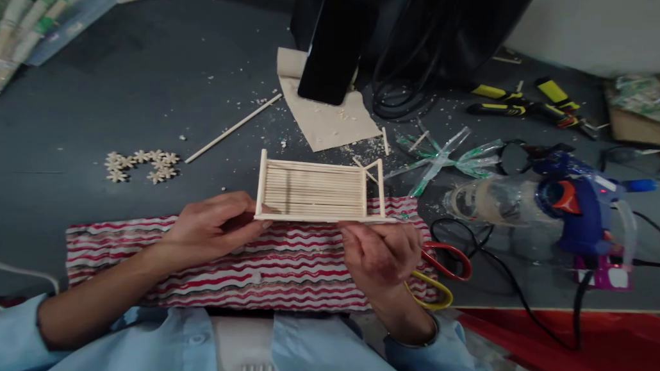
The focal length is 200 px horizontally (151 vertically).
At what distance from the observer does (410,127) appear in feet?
1.21

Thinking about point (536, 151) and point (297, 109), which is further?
point (297, 109)

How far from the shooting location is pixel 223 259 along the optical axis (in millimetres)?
222

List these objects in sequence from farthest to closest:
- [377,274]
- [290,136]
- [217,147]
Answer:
[290,136] → [217,147] → [377,274]

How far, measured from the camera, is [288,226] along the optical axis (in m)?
0.25

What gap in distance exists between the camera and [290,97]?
315mm

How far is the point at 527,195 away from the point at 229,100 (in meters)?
0.40

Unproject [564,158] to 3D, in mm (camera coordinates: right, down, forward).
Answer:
(211, -30, 225)

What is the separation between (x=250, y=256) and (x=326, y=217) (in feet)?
0.38

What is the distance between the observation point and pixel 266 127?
294 mm

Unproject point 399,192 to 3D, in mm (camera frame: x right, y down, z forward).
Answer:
(103, 16, 332)

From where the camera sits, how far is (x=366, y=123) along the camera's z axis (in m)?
0.34

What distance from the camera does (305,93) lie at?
0.32 meters

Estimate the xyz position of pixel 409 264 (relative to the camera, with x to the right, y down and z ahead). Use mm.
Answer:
(74, 99, 198)

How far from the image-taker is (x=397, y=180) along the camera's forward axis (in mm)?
336

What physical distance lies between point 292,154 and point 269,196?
101 millimetres

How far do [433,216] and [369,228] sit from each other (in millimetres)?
176

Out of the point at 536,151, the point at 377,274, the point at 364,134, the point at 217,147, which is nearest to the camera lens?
the point at 377,274

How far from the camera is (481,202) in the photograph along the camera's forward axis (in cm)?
28.9

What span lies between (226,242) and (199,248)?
24 mm

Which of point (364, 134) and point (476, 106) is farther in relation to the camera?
point (476, 106)

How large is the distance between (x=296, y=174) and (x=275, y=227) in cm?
9.3
